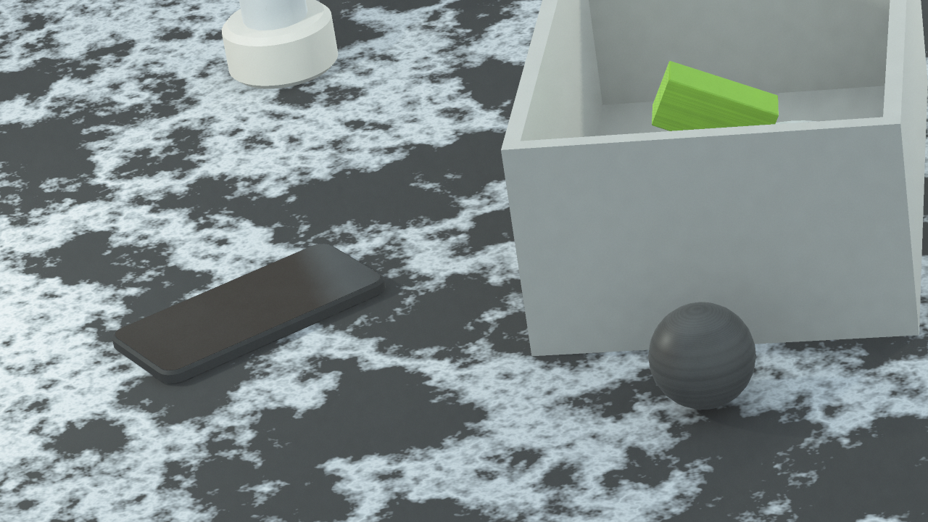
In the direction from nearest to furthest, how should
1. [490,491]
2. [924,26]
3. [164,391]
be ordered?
[490,491] < [164,391] < [924,26]

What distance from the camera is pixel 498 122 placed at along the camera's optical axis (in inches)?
79.33

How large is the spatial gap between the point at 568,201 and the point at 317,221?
259 mm

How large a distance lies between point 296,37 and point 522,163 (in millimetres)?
413

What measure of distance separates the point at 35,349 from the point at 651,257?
353 millimetres

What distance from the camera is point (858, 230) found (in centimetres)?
169.9

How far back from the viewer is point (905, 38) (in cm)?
176.6

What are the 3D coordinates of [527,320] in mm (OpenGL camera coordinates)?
(33, -31, -1749)

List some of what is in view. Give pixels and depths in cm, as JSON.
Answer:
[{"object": "block", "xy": [709, 101], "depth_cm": 174.2}]

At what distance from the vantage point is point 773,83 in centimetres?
198.7

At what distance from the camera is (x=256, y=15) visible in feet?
6.868

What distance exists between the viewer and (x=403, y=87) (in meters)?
2.078

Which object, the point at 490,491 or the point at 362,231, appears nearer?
the point at 490,491

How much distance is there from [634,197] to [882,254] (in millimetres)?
128

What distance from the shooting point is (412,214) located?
1.923 m

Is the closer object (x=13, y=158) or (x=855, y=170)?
(x=855, y=170)

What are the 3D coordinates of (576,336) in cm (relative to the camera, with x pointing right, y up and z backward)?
(5.8, -3.9, -174.9)

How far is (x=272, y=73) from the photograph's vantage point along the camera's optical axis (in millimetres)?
2094
